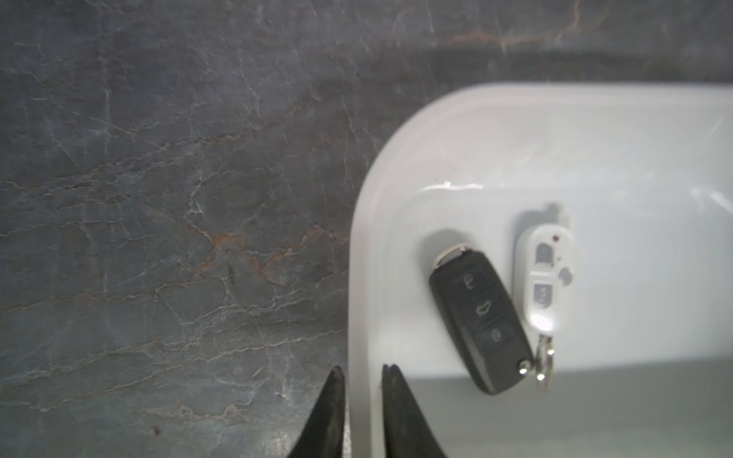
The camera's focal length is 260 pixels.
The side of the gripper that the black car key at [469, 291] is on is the right.
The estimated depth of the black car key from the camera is 0.127 m.
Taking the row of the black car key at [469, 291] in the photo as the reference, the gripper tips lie below it.
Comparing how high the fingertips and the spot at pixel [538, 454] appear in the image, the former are higher.
